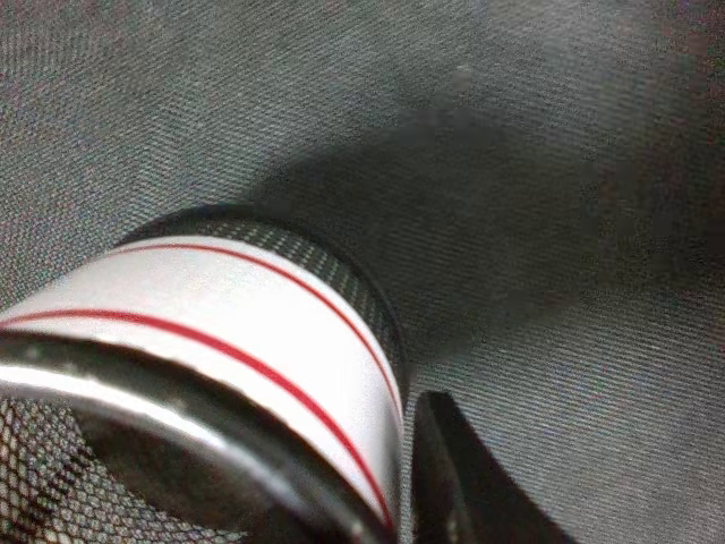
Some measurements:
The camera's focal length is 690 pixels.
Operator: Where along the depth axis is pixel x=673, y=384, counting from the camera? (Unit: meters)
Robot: 0.229 meters
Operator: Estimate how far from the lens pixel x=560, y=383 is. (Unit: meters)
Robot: 0.232 meters
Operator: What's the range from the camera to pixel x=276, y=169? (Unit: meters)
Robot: 0.210 meters
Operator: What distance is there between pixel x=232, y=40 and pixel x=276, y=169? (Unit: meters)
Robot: 0.039 meters
